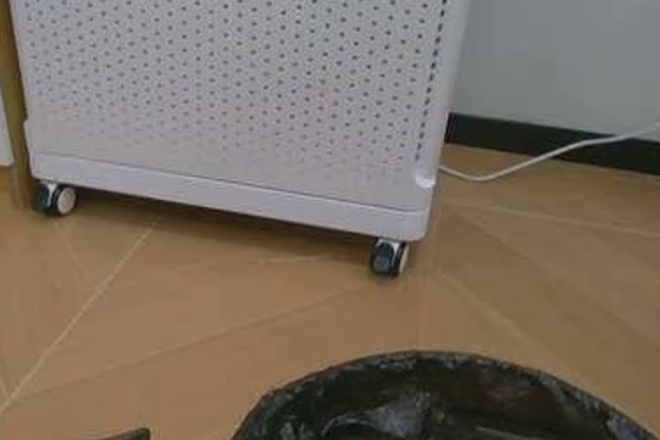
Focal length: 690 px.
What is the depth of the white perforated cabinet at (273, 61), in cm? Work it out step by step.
Real span ≈ 54.7 cm
Edge pixels: (20, 61), (457, 61)
Span in the image = 457 - 20 = 437 px
Distance from the camera = focal length × real span / span in the image = 690 × 54.7 / 437 = 86.4 cm
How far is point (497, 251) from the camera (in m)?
0.994
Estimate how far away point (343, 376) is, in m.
0.385
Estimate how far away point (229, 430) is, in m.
0.691
